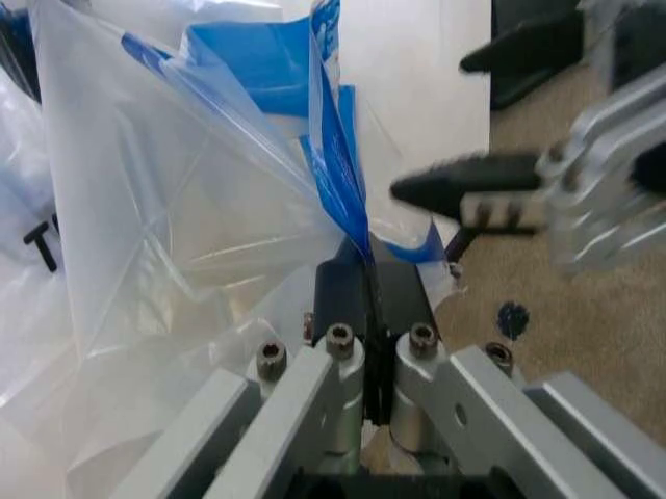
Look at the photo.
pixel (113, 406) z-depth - 11.3 in
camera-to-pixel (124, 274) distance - 10.5 in
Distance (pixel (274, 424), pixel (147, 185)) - 9.6 in
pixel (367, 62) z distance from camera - 15.7 in
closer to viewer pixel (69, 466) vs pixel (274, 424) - Pixel (274, 424)
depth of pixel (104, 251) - 10.0 in
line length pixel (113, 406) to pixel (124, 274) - 3.5 in
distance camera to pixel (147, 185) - 10.3 in
